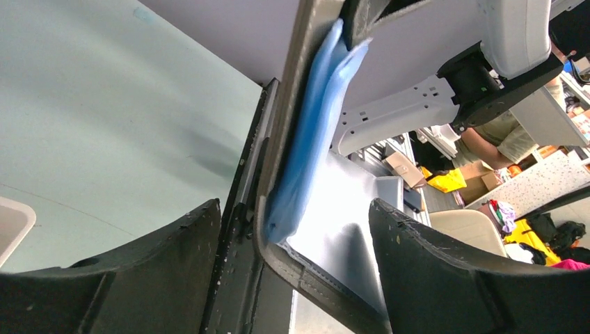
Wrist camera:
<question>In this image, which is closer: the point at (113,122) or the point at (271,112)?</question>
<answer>The point at (113,122)</answer>
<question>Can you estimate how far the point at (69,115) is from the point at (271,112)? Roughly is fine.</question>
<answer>37 cm</answer>
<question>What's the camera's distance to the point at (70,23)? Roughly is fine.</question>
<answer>45 cm</answer>
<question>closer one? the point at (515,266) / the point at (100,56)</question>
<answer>The point at (515,266)</answer>
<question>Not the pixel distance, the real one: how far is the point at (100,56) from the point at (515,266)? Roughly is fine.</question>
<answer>55 cm</answer>
